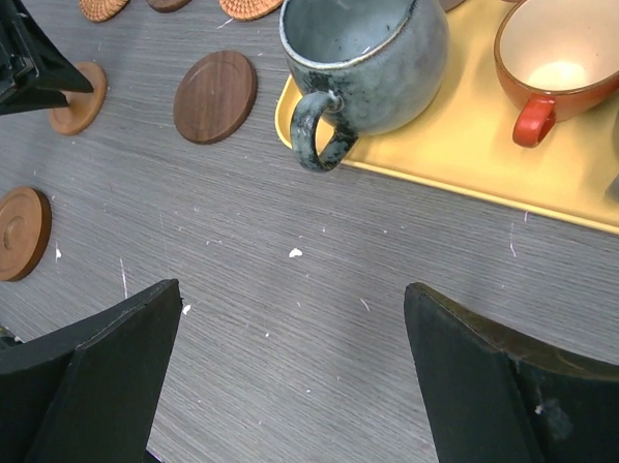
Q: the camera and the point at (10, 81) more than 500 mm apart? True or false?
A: False.
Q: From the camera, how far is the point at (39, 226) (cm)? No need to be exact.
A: 43 cm.
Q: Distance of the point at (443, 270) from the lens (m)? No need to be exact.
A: 0.25 m.
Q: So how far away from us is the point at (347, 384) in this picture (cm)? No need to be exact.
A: 26 cm.
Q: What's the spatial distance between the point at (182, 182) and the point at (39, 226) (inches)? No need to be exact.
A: 8 in.
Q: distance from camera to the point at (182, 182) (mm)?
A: 364 mm.
